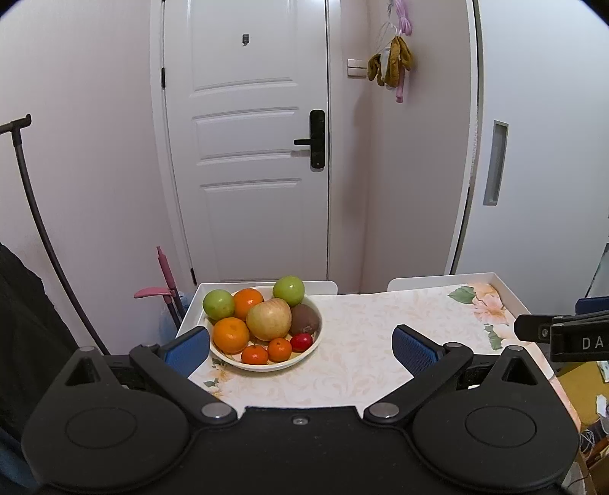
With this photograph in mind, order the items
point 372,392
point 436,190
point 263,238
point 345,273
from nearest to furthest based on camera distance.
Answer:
point 372,392 < point 436,190 < point 263,238 < point 345,273

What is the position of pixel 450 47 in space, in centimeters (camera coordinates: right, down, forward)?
(33.6, -48.5, 43.1)

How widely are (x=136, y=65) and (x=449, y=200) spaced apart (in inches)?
50.96

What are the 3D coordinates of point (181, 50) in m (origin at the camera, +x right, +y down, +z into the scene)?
(-0.555, -0.988, 0.953)

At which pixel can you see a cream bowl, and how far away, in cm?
(277, 366), 37.2 cm

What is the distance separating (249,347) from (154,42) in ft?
4.609

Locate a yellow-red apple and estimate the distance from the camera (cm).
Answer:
[268,319], 41.3 cm

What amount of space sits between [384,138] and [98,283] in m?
1.168

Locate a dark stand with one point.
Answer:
[34,213]

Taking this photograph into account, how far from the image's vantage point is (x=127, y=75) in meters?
0.800

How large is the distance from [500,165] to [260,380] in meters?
0.656

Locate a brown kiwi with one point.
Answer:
(304,319)

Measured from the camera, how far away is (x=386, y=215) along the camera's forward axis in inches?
42.77

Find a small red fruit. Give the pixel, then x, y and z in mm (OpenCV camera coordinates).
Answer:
(301,341), at (0, 118, 419)

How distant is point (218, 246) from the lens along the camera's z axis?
1.470m

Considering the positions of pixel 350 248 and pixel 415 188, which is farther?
pixel 350 248

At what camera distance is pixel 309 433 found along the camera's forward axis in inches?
2.13

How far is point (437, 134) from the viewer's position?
59.9 cm

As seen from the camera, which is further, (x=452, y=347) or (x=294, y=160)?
(x=294, y=160)

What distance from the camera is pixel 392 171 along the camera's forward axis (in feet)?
3.162

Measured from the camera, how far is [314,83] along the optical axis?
1.079 metres

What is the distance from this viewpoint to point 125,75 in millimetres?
784
